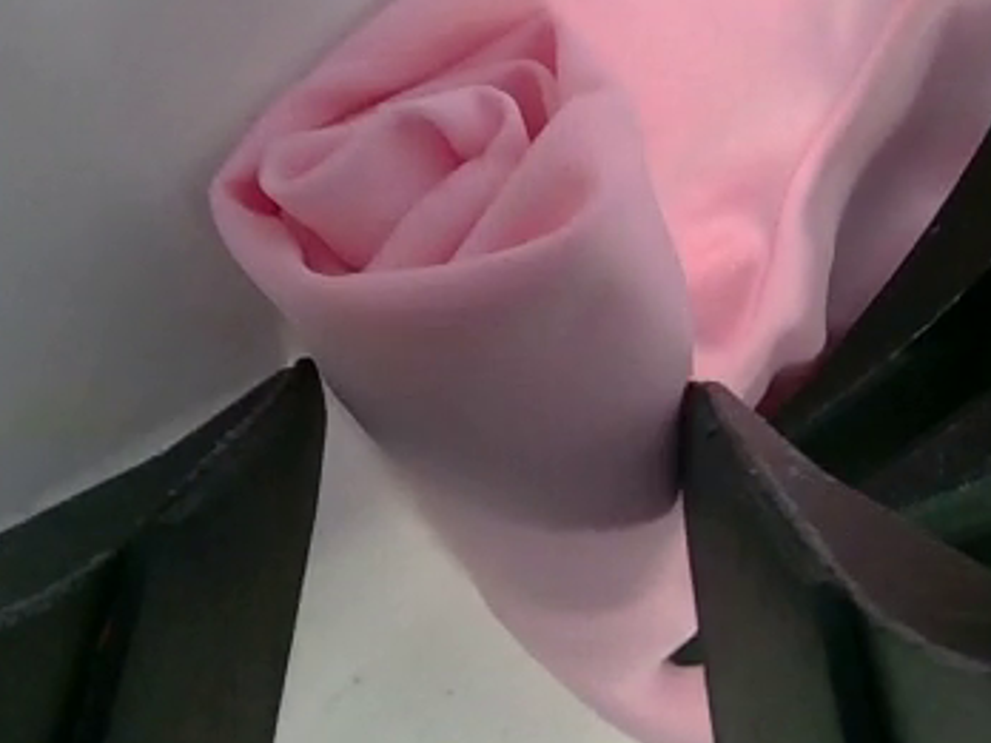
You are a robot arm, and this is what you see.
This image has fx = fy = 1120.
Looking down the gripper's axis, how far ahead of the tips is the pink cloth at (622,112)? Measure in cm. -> Around 2.2 centimeters.
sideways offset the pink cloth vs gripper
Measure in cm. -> 1.5 centimeters right.
